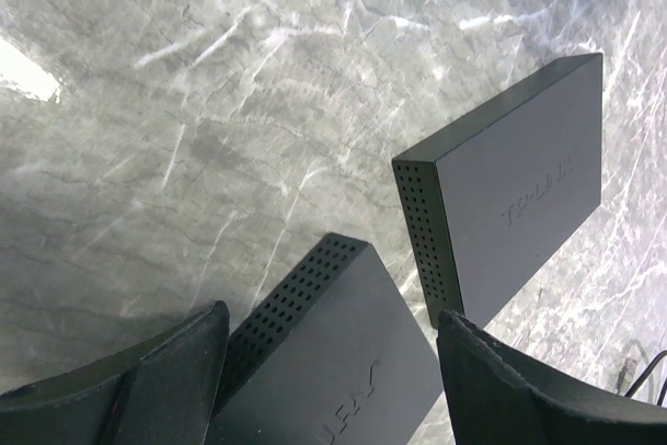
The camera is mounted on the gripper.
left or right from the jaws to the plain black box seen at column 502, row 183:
Right
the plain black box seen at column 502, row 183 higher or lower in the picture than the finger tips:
Higher
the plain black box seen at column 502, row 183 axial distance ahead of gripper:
3 inches
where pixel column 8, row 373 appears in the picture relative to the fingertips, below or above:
Below
